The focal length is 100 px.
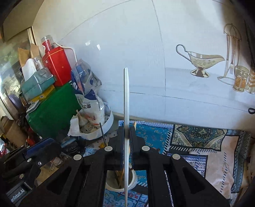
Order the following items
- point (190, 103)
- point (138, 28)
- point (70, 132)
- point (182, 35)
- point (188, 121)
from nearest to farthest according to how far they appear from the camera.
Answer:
point (182, 35) < point (138, 28) < point (190, 103) < point (188, 121) < point (70, 132)

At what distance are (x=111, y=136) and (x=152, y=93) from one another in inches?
9.78

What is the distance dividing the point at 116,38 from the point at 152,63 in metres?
0.124

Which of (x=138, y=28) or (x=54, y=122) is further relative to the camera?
(x=54, y=122)

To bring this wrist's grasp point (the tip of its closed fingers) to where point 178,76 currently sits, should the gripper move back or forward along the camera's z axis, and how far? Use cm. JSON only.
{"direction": "forward", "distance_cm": 9.6}

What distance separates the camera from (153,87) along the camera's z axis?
28.7 cm

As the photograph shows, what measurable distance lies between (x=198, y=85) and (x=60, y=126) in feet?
1.849

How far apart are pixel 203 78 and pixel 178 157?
0.752 ft

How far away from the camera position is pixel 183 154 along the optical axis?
0.278 m

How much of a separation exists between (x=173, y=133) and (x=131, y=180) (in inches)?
9.84

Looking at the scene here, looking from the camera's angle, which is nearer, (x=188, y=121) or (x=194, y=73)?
(x=194, y=73)

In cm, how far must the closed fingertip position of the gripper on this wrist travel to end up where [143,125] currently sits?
29.4

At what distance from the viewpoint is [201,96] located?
218 millimetres

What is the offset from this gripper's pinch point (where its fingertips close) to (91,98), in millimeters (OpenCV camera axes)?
(-100, -58, 153)

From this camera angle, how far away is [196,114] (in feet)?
0.855

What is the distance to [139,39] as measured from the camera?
0.679ft

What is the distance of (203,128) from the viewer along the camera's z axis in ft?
0.866

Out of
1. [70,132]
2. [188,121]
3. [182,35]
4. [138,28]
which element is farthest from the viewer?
[70,132]

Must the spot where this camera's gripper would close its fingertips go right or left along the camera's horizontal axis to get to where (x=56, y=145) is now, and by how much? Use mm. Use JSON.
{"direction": "left", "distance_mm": 83}

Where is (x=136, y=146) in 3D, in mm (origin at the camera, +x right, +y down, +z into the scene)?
(10, 36, 80)

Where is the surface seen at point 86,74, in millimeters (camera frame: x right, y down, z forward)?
(-116, -94, 274)

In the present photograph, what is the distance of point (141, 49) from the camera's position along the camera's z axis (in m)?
0.224

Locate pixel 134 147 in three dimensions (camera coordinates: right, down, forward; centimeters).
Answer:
(0.8, 3.6, 7.9)

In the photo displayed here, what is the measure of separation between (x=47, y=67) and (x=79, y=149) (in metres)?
0.416

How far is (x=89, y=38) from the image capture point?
262 mm

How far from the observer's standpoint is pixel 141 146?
7.8 cm

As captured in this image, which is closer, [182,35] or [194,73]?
[182,35]
